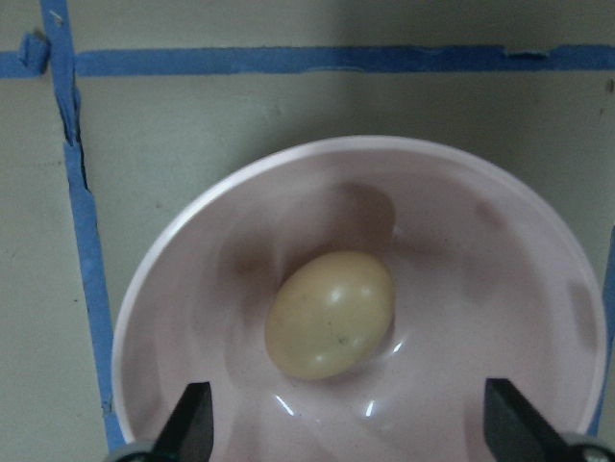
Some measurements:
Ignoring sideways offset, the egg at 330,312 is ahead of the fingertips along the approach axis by 8 millimetres.
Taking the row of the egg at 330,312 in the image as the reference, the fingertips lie below it.
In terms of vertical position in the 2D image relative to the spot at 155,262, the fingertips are further down.
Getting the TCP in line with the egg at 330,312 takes 5 millimetres to the left and 27 millimetres up.
